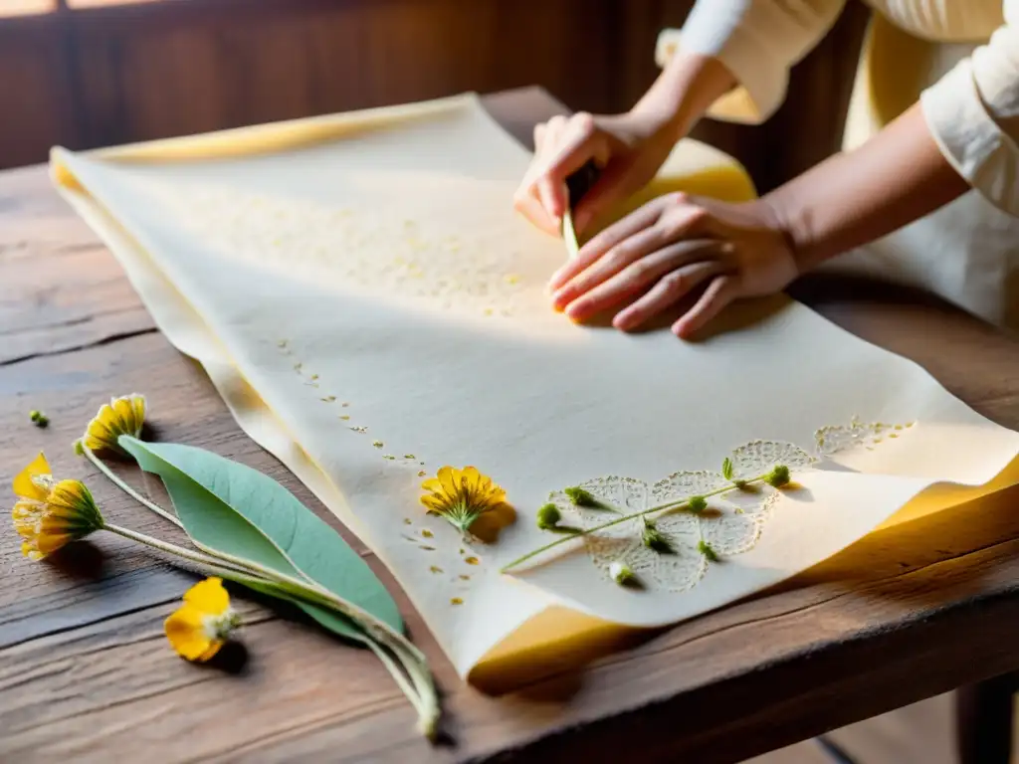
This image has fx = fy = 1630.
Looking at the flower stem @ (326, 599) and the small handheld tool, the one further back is the small handheld tool.
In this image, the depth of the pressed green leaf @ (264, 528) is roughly 972 millimetres.
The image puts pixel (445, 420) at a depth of 1065 millimetres.
